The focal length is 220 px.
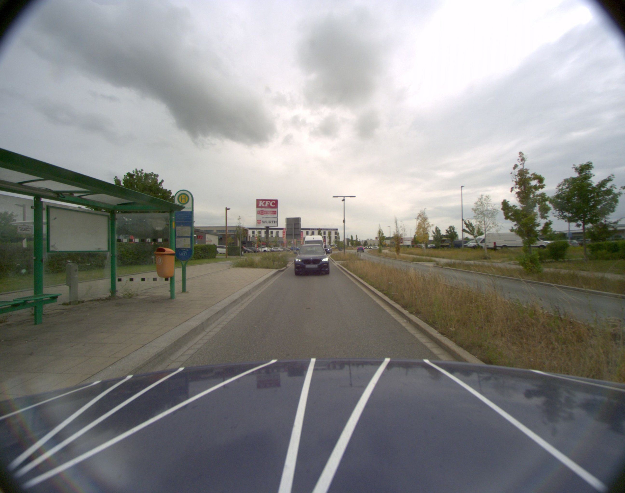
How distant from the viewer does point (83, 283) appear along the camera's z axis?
783 centimetres

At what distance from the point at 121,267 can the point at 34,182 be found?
13173 mm

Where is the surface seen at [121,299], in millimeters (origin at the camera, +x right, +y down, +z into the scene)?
(-5234, 1366, 5976)

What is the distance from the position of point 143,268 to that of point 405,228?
47246 millimetres

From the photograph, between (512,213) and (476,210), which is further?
(476,210)

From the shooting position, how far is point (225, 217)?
82.8 ft

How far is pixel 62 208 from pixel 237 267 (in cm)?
979

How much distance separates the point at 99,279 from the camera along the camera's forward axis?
8583 mm

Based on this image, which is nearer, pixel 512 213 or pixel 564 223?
pixel 512 213

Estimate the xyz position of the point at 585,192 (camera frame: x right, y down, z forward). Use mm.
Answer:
(16799, -3463, 13581)

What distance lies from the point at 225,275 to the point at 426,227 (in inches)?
1335

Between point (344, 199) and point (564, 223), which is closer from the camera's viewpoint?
point (564, 223)

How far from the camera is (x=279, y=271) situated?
45.6ft

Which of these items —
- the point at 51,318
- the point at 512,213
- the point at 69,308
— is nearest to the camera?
the point at 51,318

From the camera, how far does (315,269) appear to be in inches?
437

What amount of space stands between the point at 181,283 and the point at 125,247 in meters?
3.27

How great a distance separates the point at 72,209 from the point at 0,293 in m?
4.43

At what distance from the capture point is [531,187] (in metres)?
10.6

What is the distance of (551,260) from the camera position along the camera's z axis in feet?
53.4

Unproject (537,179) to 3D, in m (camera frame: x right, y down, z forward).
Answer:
(10.51, -3.26, 10.30)

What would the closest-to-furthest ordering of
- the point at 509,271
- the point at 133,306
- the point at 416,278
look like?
the point at 133,306, the point at 416,278, the point at 509,271

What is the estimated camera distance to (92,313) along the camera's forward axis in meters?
4.75

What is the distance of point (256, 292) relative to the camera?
25.6 feet
